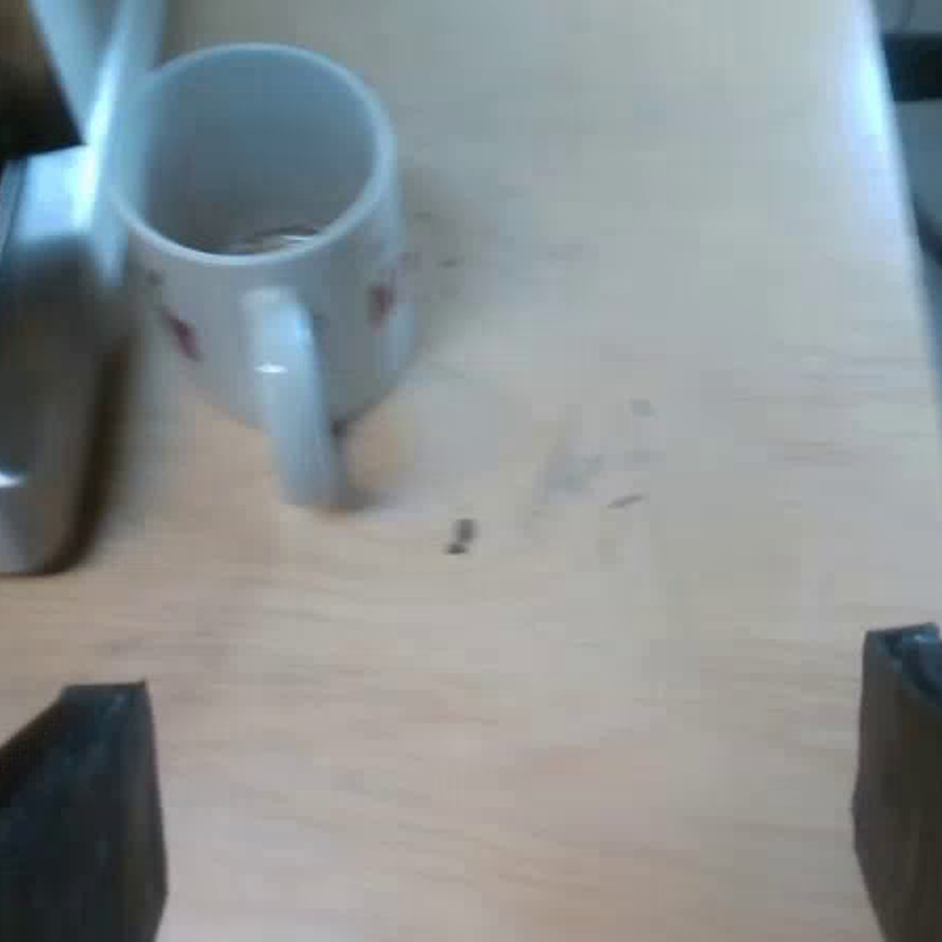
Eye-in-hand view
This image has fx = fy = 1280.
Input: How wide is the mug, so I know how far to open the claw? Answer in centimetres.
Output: 7
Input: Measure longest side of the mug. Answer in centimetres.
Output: 14
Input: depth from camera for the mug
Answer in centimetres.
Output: 42
